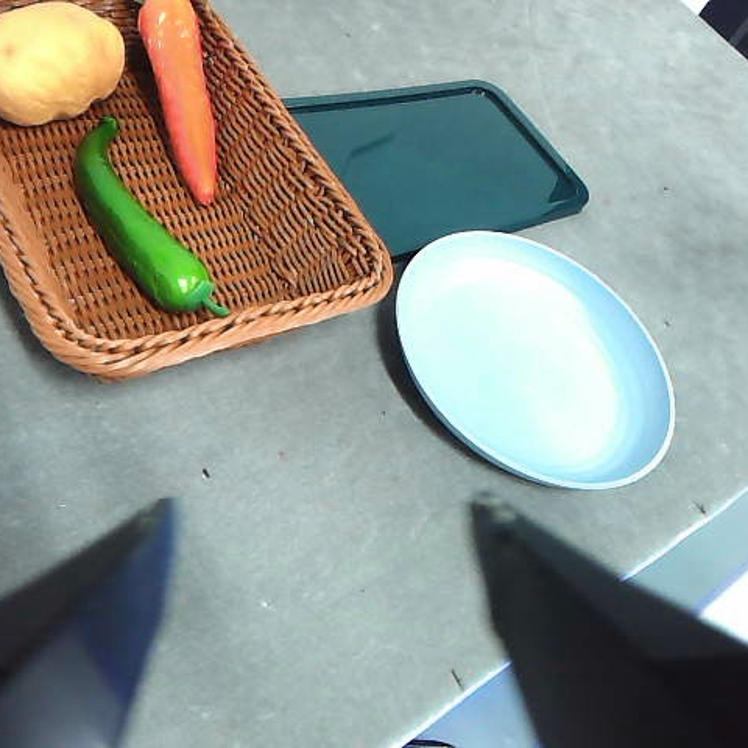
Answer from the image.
With the plate near (533, 354) and the glossy green pepper compared, the object at the greater distance from the fingertips is the plate.
Increasing the gripper's distance from the tan potato requires a lateral move to the right.
Considering only the image's vertical axis, the way the orange carrot lies from the plate near (533, 354) is up.
